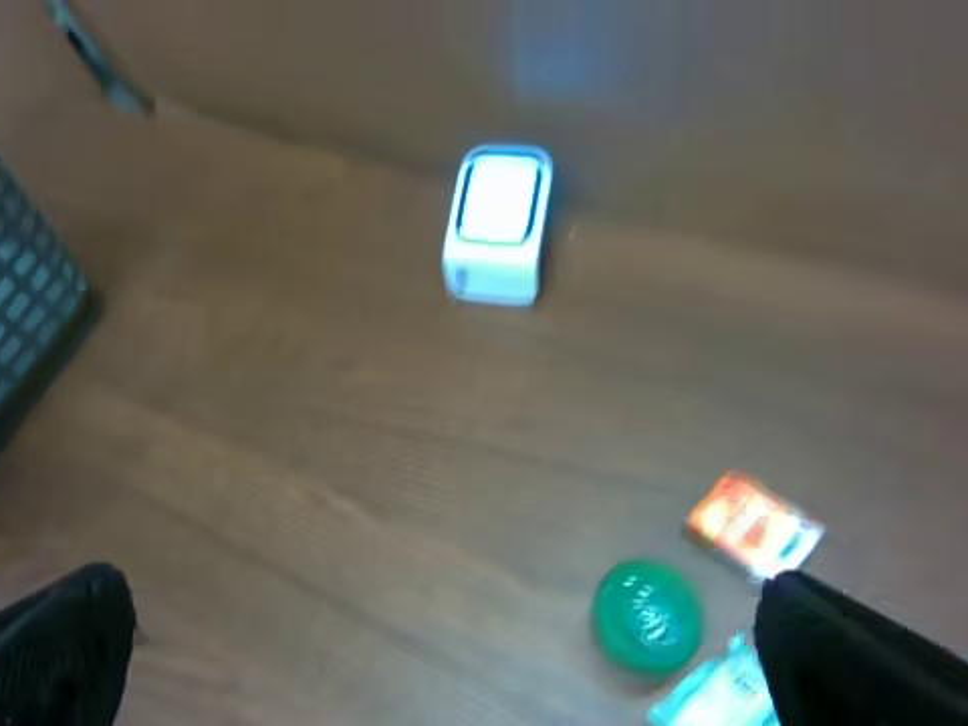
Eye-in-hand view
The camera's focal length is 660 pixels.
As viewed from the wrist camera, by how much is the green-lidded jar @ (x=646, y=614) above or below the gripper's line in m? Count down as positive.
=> +0.231
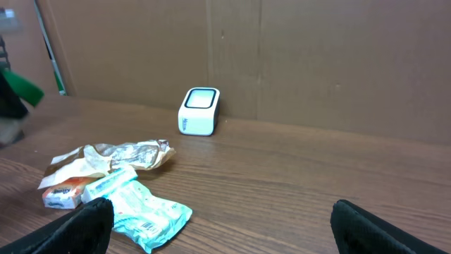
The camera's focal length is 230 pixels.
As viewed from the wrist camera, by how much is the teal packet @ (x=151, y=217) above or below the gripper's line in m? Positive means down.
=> +0.161
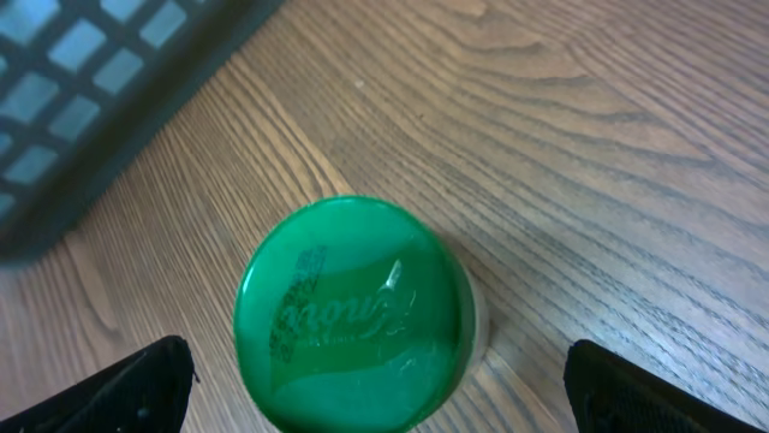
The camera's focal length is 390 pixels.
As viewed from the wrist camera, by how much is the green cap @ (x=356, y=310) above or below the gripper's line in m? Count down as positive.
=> -0.008
